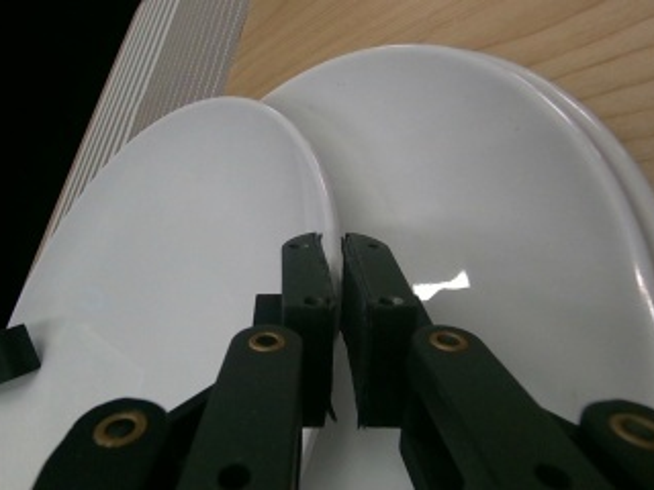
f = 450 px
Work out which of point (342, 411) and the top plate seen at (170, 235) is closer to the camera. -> point (342, 411)
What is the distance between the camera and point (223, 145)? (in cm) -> 17.0
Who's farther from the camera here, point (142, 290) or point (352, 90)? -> point (142, 290)
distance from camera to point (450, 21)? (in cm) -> 15.8
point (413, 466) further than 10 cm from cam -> No.
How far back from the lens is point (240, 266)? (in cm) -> 15.3
